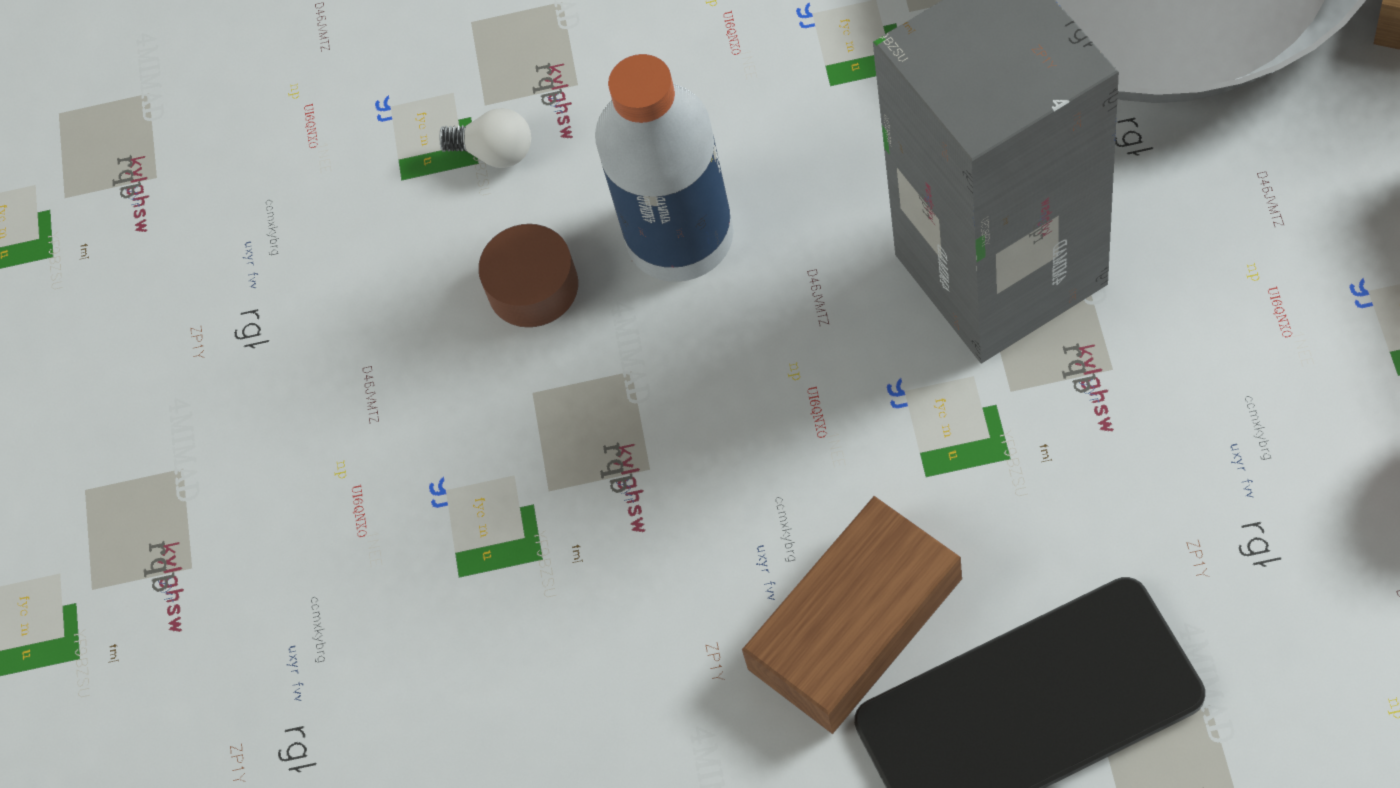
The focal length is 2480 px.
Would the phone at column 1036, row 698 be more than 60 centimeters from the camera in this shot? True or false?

true

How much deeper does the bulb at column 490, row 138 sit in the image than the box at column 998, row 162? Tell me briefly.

About 21.8 centimeters further away.

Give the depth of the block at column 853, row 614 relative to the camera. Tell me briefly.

Maybe 115.3 centimeters.

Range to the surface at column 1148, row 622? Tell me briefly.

Roughly 115.7 centimeters.

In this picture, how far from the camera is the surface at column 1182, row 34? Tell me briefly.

Around 130.2 centimeters.

